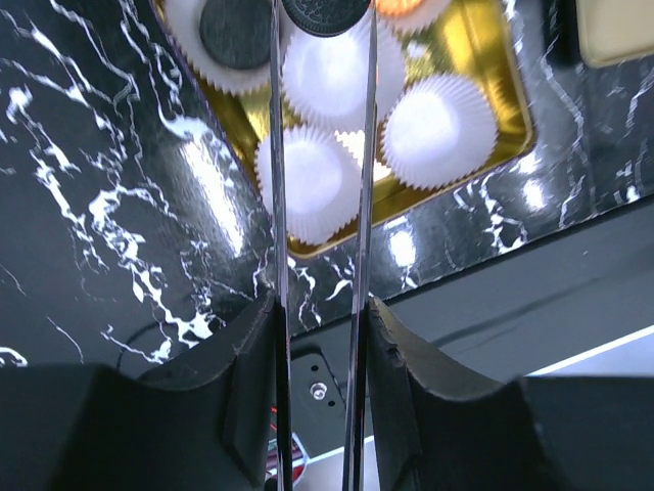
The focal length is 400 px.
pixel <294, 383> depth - 13.3 inches
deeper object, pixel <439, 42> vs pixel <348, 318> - Pixel <348, 318>
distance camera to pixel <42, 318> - 11.7 inches
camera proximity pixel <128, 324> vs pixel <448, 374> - Pixel <448, 374>
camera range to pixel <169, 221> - 11.2 inches
